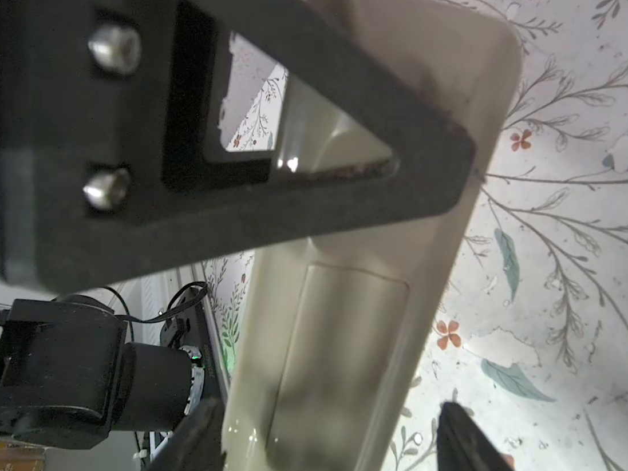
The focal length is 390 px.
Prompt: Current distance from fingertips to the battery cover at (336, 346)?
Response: 1.9cm

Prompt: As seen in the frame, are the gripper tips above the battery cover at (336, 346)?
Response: no

